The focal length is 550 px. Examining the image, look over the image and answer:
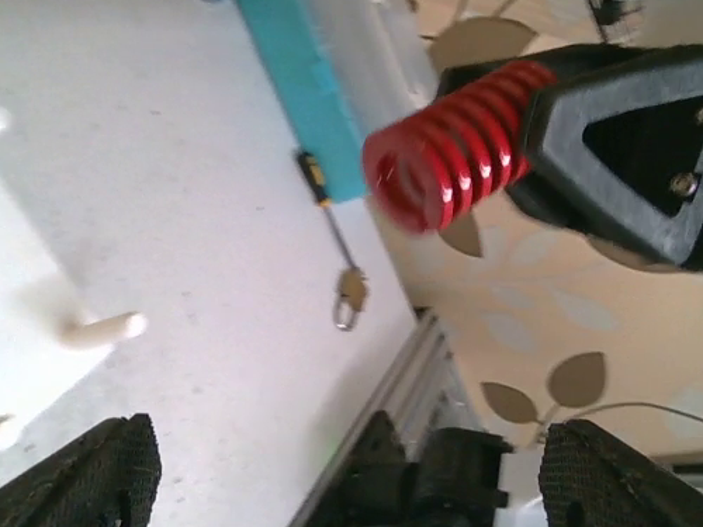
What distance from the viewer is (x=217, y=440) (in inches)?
16.14

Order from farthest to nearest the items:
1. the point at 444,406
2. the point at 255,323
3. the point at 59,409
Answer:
1. the point at 444,406
2. the point at 255,323
3. the point at 59,409

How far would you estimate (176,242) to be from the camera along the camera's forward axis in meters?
0.42

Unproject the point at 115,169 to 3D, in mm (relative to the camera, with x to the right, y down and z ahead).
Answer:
(-170, -68, 393)

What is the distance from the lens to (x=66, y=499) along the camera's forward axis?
0.218 ft

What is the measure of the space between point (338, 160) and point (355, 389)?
0.791 ft

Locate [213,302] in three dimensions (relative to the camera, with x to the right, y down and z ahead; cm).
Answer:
(-11.1, 3.1, 44.1)

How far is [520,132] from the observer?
0.13m

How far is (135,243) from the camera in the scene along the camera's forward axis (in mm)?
392

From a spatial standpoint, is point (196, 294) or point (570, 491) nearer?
point (570, 491)

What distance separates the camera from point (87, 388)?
337 mm

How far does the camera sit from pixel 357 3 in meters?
0.53

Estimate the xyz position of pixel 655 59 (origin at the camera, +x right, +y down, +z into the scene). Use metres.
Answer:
(0.079, -0.053, 0.140)

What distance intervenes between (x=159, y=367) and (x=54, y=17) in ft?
0.84

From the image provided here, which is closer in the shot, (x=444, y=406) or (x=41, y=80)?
(x=41, y=80)

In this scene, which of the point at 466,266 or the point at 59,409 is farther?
the point at 466,266

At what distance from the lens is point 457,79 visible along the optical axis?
0.17 meters

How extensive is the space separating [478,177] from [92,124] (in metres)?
0.34

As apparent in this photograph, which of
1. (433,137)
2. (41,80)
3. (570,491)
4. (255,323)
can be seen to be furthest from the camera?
(255,323)

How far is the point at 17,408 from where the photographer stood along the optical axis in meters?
0.29

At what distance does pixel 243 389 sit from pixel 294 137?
0.929ft

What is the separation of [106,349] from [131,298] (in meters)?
0.05

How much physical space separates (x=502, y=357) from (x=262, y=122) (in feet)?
1.54
